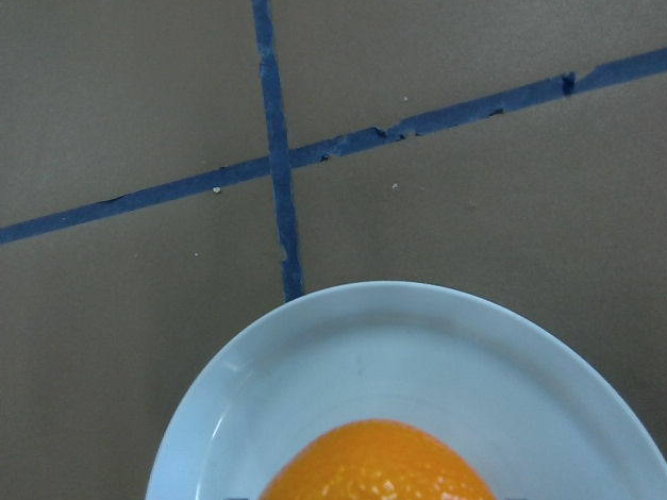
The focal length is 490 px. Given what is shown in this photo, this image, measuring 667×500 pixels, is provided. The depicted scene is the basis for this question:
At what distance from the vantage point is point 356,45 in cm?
23.3

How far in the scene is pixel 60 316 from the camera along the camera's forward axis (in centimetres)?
25.2

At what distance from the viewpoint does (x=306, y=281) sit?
21.5 cm

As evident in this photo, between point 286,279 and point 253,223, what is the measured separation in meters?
0.032

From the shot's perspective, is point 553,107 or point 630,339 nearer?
point 630,339

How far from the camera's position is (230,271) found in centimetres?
22.8

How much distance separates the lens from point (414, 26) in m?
0.226

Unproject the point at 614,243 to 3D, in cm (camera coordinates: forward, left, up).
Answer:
(18.1, -10.3, 0.3)

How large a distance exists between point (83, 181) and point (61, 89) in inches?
2.58

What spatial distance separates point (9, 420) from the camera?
248mm

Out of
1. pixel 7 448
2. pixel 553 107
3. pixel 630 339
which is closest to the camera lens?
pixel 630 339

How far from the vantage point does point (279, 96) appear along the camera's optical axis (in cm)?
24.0

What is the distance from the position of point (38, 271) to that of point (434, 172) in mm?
213

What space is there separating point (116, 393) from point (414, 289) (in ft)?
0.497

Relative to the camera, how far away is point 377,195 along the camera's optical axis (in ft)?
0.701

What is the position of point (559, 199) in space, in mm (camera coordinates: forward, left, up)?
(190, -87, 20)

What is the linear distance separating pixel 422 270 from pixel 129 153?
0.168 meters

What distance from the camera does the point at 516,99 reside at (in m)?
0.204

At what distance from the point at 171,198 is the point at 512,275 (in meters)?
0.164

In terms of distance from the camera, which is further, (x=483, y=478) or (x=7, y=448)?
(x=7, y=448)

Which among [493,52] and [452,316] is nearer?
[452,316]

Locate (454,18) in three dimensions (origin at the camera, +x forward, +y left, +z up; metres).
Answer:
(0.220, -0.054, 0.104)

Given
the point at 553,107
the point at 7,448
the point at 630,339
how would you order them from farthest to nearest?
the point at 7,448 > the point at 553,107 > the point at 630,339
